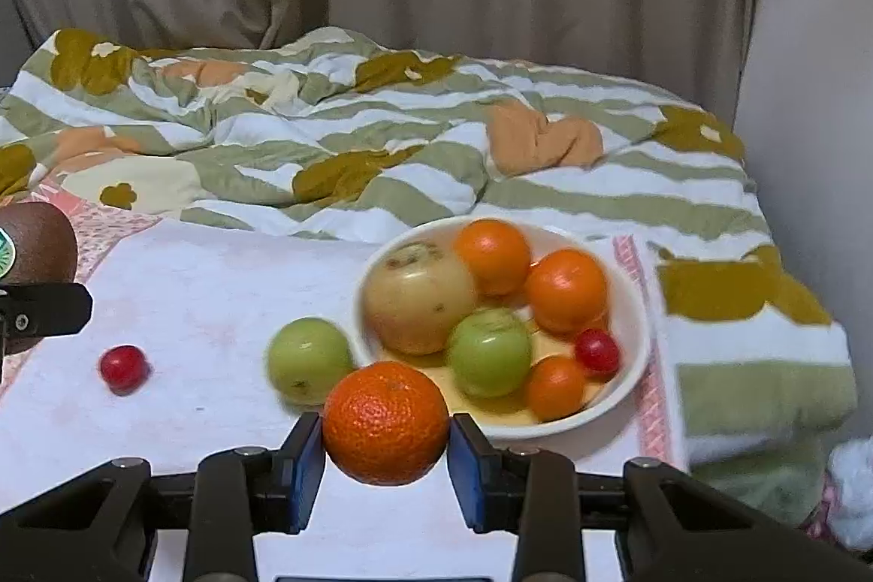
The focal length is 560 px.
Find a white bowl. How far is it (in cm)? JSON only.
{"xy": [626, 307], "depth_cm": 36.1}
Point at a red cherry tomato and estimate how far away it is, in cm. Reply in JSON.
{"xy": [121, 368], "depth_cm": 35.2}
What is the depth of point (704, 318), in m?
0.518
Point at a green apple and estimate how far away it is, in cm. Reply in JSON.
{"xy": [488, 354], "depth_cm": 31.3}
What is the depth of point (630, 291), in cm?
36.1
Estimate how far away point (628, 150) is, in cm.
90.9
